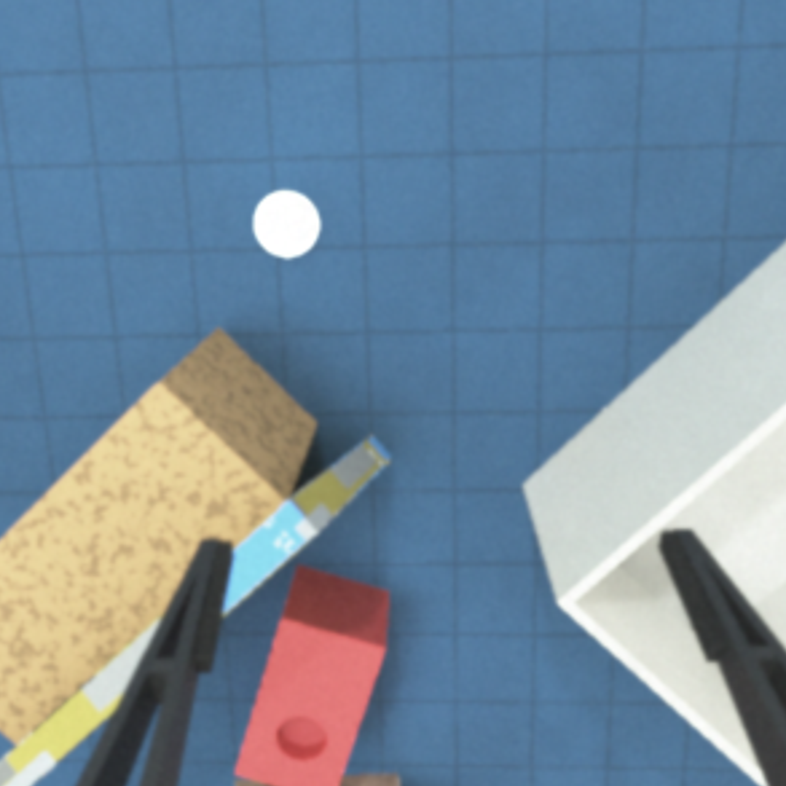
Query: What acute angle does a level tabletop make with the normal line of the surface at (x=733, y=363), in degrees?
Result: 0
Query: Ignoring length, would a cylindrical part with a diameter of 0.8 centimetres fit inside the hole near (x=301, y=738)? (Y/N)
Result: Y
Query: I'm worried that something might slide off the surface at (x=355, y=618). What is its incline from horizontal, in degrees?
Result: 90
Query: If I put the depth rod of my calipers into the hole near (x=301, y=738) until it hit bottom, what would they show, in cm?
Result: 0.7
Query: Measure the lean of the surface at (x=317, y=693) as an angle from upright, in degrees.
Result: 90
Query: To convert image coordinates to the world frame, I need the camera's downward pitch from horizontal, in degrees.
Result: 72
